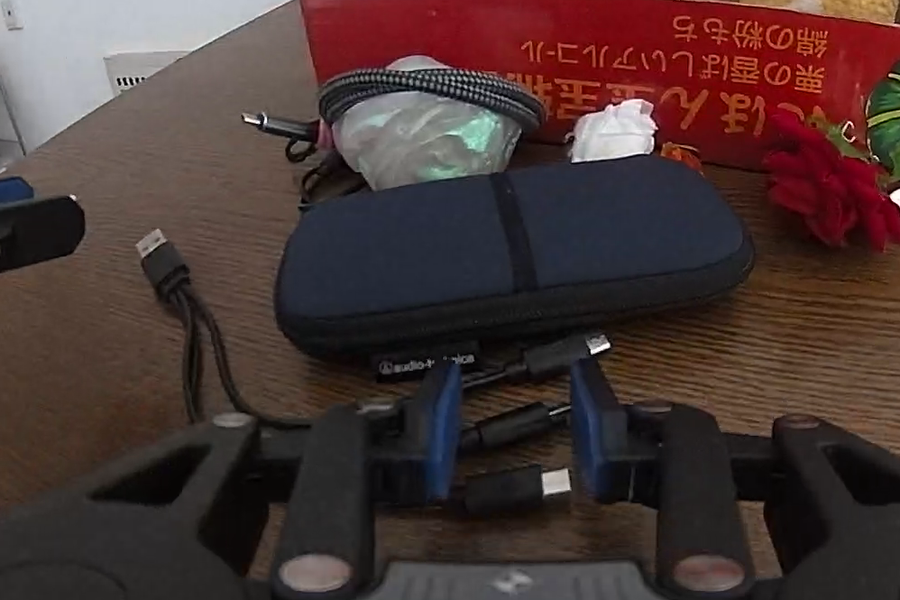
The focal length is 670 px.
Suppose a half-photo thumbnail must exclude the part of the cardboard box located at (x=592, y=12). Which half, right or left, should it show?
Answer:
left
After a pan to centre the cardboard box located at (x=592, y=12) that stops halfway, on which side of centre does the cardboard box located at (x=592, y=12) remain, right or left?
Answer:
right
